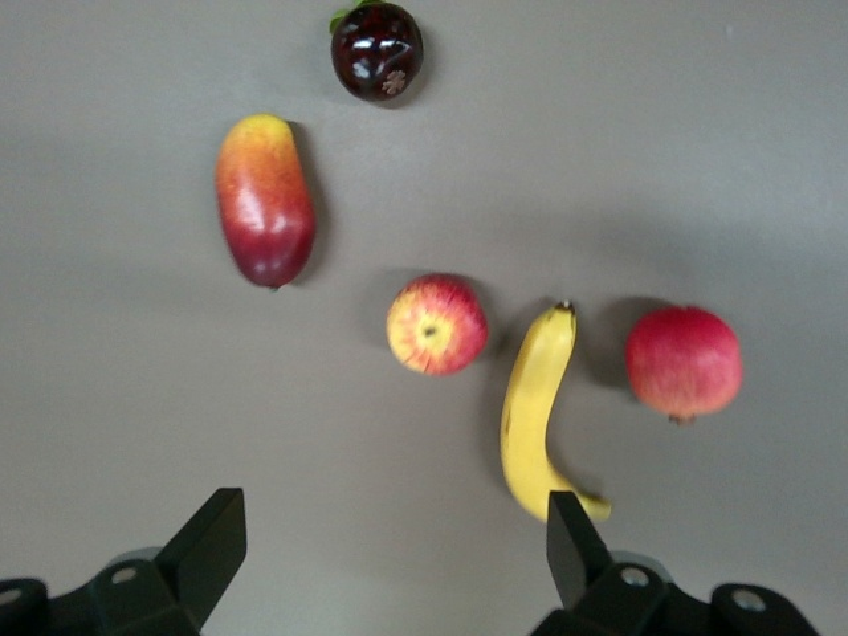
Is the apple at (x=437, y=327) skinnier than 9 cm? yes
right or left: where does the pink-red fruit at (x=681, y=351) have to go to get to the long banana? left
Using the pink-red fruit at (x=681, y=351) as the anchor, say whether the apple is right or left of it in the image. left
